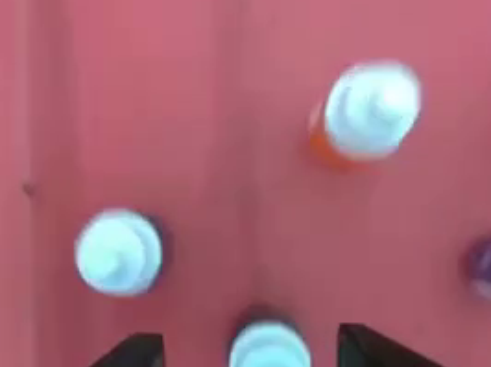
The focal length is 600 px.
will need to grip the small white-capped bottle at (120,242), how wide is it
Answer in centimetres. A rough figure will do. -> 2 cm
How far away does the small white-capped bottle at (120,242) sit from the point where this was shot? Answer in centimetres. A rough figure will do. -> 13 cm
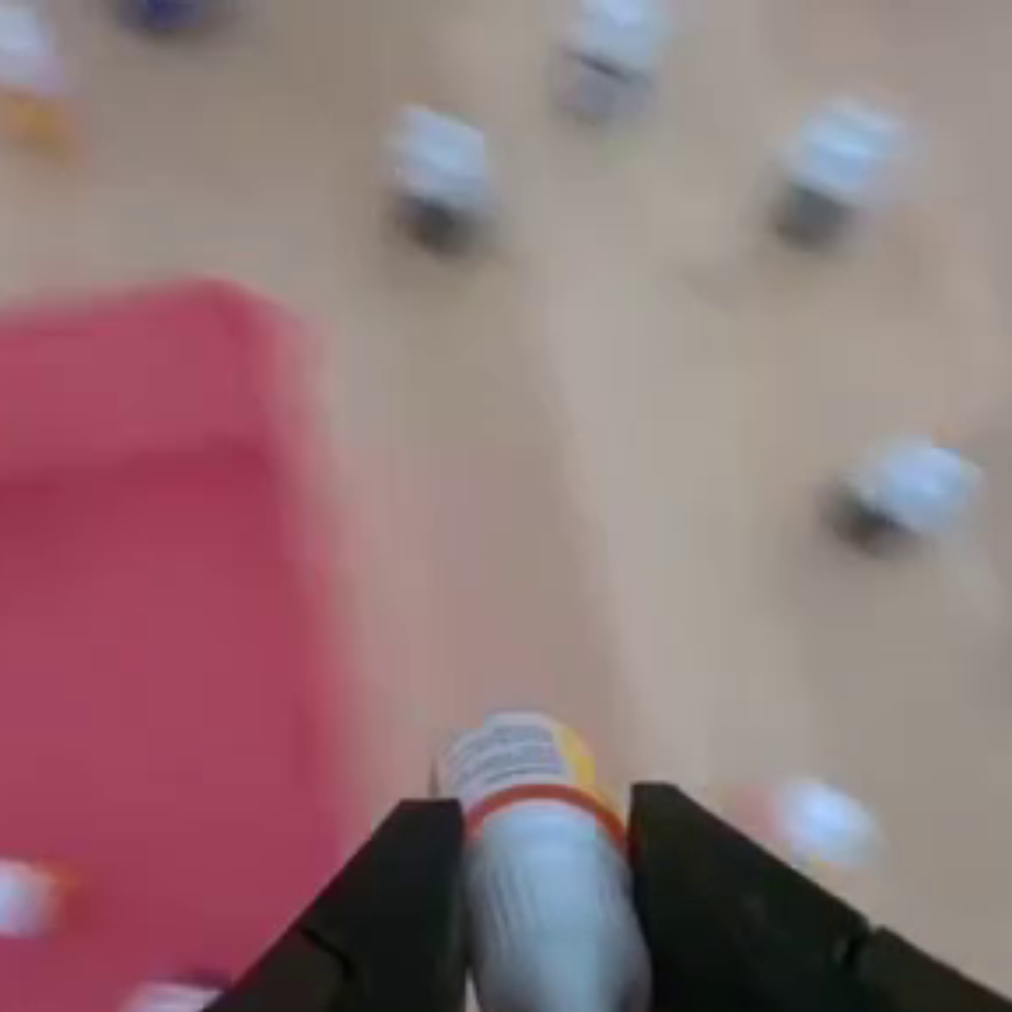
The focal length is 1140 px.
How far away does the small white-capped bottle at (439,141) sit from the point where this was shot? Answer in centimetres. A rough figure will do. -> 32 cm
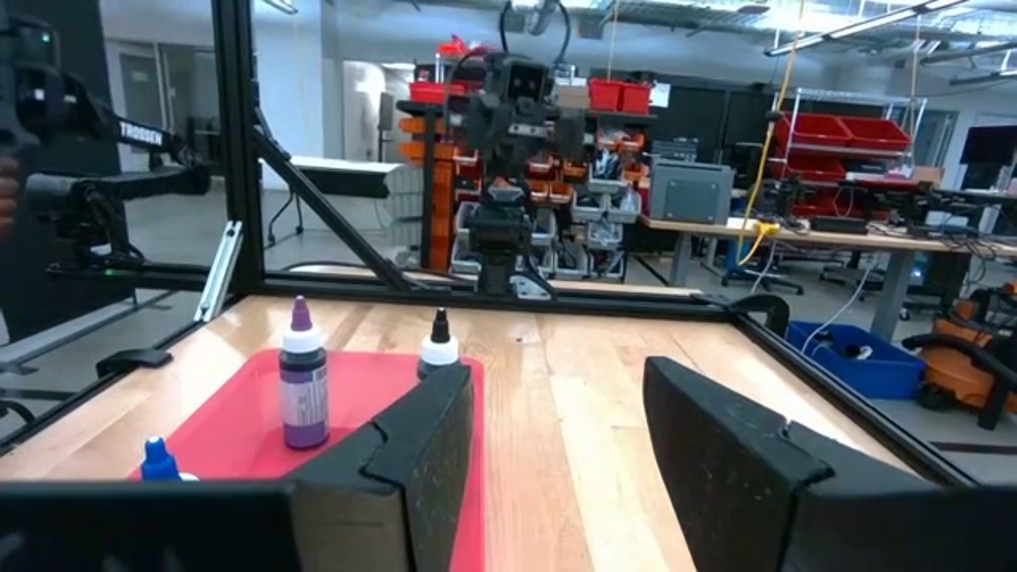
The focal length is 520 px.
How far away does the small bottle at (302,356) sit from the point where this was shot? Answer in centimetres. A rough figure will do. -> 38 cm
